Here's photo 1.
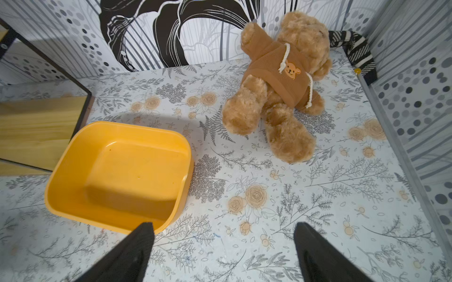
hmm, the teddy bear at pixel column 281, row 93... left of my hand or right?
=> Right
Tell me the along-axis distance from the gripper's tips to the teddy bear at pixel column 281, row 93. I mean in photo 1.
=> Approx. 0.229 metres
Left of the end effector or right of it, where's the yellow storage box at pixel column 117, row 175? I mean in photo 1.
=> Left
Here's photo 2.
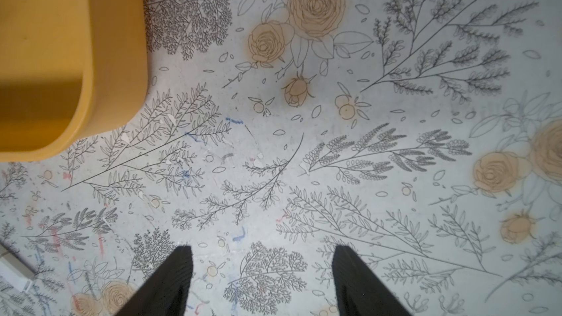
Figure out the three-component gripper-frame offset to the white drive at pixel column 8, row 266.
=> Left: 0.244 metres, down: 0.116 metres, forward: 0.072 metres
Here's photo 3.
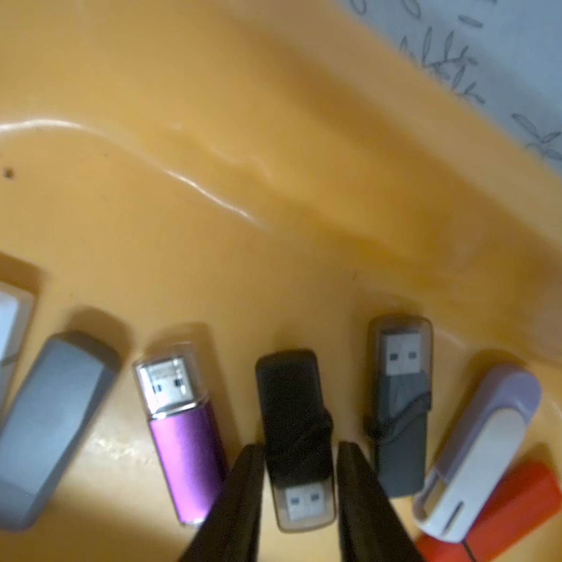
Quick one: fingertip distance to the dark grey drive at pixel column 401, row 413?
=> Approx. 0.033 metres
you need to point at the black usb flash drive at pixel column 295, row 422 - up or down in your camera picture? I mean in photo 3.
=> Up
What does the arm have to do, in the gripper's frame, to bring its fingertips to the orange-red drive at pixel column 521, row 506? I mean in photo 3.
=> Right: 0.077 metres, down: 0.027 metres, forward: 0.004 metres
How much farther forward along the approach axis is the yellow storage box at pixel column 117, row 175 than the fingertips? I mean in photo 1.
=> Approx. 0.206 metres
